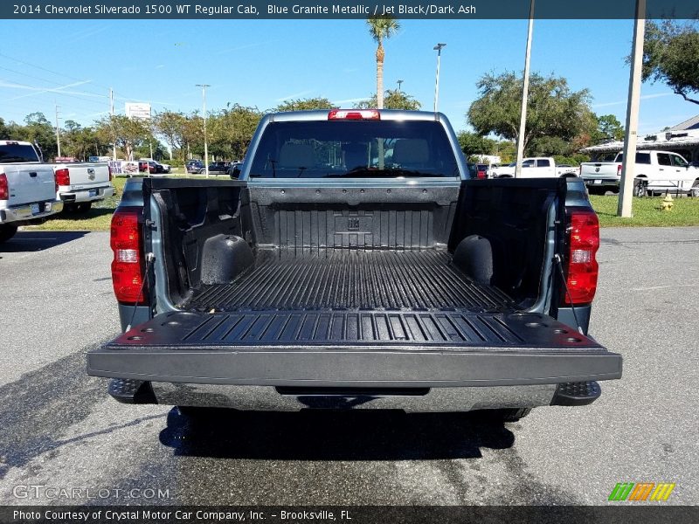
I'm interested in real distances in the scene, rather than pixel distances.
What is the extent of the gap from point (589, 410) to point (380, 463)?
5.27 feet

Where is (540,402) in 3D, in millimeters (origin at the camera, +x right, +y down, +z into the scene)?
(813, 597, 2225)

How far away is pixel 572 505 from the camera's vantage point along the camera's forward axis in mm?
2537

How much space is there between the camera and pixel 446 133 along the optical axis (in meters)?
4.48

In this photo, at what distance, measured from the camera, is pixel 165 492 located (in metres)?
2.63

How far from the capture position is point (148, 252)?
8.36ft

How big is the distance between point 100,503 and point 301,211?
2510 mm

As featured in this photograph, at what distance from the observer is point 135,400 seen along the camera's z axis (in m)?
2.31

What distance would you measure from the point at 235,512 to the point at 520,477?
148cm

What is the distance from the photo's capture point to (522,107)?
2330cm

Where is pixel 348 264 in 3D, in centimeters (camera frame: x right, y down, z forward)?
(-1, 2, 392)

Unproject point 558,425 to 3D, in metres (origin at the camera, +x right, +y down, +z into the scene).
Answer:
(1.35, 1.06, 3.37)

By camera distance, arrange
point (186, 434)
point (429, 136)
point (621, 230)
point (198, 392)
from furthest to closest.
1. point (621, 230)
2. point (429, 136)
3. point (186, 434)
4. point (198, 392)

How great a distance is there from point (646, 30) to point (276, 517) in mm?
32482

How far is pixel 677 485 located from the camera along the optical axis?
106 inches

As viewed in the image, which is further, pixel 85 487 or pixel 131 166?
pixel 131 166

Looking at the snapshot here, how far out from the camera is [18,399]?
3.66 metres

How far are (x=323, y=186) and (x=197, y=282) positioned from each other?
1412 millimetres

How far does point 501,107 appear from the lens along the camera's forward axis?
44156 mm

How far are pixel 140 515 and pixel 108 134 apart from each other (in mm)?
64849

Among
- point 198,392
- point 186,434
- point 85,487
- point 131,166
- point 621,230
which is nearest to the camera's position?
point 198,392

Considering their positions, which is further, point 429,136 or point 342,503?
point 429,136

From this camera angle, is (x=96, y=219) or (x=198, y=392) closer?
(x=198, y=392)
